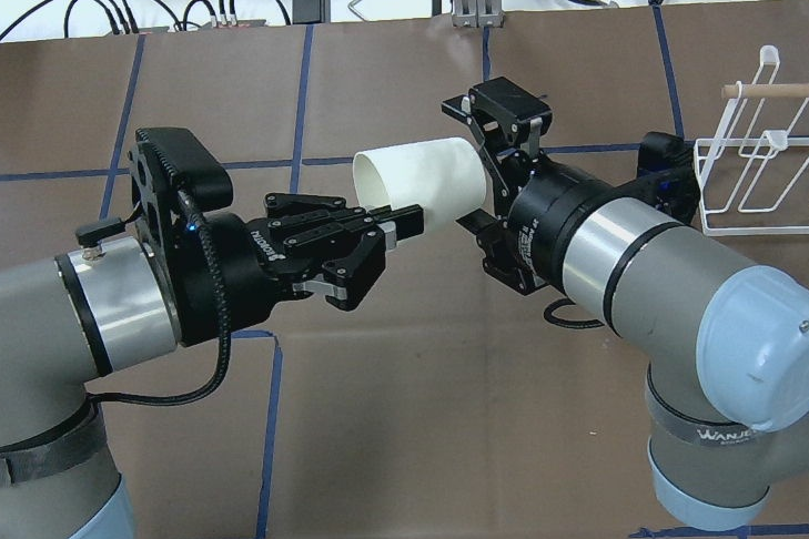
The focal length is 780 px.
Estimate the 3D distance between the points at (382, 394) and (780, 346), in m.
0.552
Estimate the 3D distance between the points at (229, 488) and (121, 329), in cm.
42.4
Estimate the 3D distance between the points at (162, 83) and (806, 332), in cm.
96.6
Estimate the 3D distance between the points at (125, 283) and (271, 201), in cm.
14.0
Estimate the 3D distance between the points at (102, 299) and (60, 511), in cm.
12.9
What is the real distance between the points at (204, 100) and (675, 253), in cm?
83.1
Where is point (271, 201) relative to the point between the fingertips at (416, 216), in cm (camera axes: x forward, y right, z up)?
-1.2, -10.2, 0.9
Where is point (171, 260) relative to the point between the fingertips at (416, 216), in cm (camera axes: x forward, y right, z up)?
-12.3, -13.0, -4.4
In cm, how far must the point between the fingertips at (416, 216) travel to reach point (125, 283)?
20.7
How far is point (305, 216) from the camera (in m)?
0.525
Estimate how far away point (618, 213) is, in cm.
45.5
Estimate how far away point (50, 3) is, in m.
1.243
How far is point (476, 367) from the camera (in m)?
0.868
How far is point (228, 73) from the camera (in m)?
1.064
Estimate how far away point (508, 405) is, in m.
0.843
